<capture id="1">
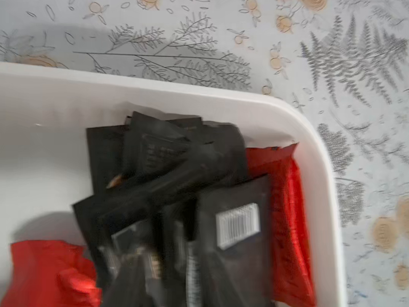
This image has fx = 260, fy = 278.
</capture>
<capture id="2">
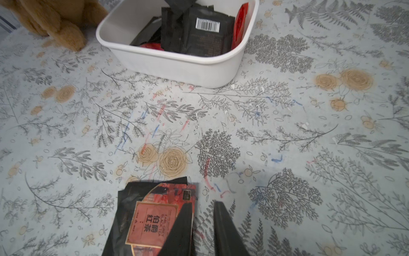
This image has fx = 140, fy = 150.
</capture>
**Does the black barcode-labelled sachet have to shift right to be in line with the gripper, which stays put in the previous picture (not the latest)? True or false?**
False.

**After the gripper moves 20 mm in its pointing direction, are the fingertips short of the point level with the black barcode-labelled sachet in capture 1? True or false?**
True.

